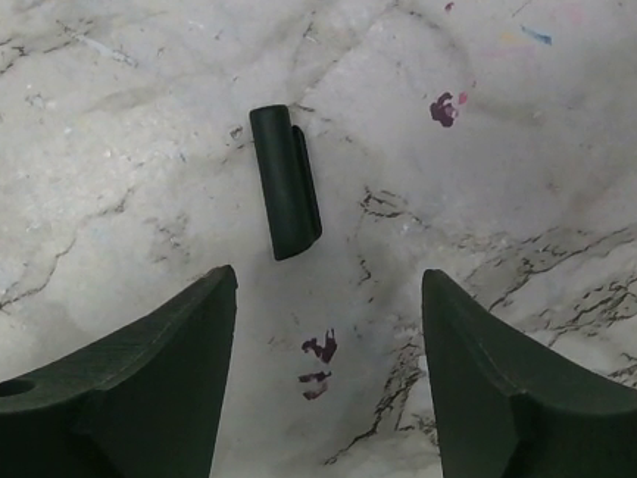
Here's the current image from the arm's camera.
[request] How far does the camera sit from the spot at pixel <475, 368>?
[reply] Around 8.4 cm.
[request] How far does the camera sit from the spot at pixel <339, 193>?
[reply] Around 16.8 cm.
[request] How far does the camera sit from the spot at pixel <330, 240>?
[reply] Around 17.0 cm.
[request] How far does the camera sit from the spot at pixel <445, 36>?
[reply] Around 16.4 cm.
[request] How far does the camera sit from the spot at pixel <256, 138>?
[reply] Around 16.0 cm.
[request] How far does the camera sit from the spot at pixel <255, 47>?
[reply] Around 16.2 cm.
